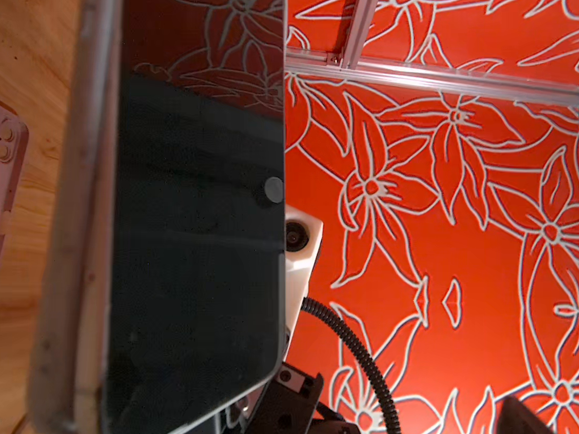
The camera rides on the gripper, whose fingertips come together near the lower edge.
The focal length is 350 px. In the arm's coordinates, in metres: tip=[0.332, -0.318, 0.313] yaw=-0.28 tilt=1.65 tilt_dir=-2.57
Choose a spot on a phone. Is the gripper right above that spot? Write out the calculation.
Phone: pixel (163, 320)
Going straight down, the gripper lands at: (214, 422)
Offset right in the image ≈ 0.020 m (as if seen from straight overhead; perspective puts the point's pixel left of the landing spot)
Offset up in the image ≈ -0.021 m (as if seen from straight overhead; perspective puts the point's pixel above the landing spot)
Image right, in the arm's axes = (cos(yaw), sin(yaw)) = (cos(-0.28), sin(-0.28)) = (0.961, -0.276)
Image up, in the arm's axes = (-sin(yaw), cos(yaw)) = (0.276, 0.961)
Move = offset right · image right + offset up · image up = 0.020 · (0.961, -0.276) + (-0.021) · (0.276, 0.961) = (0.013, -0.026) m
Goal = tip + move = (0.332, -0.318) + (0.013, -0.026) = (0.345, -0.344) m
Distance to move = √(0.013² + (-0.026)²) = 0.029 m
Lined up (within 0.02 m)? 0.029 ≥ 0.02, so no
